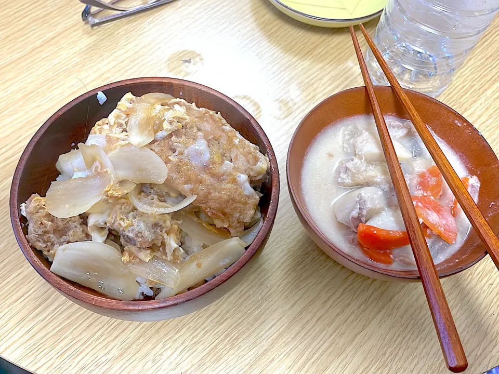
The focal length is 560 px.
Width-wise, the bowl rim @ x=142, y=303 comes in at 5.4 inches.
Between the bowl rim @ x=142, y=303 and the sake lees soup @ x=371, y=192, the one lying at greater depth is the sake lees soup.
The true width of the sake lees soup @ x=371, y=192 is 4.3 inches.
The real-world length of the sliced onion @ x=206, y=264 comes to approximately 2.2 inches.
